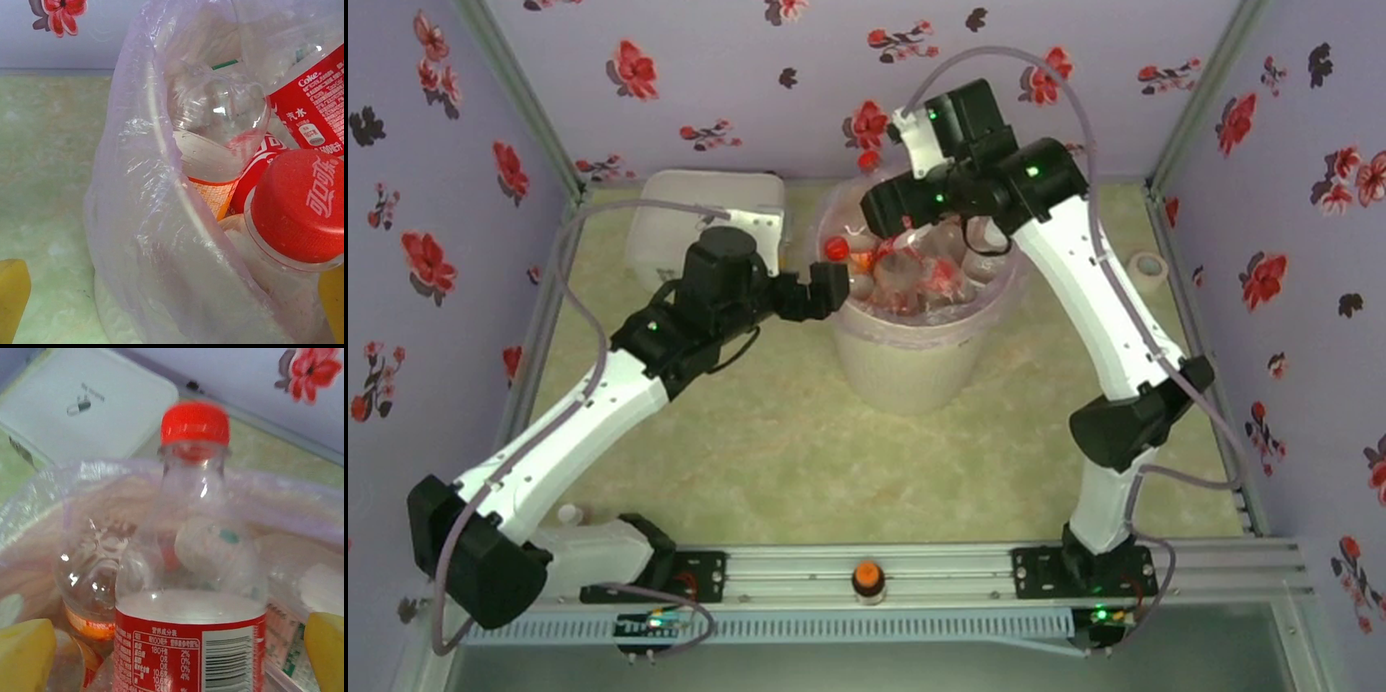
**you're the gripper. is the red-capped bottle at (310,203) less than 0.1 meters from your fingertips?
Options: No | Yes**
Yes

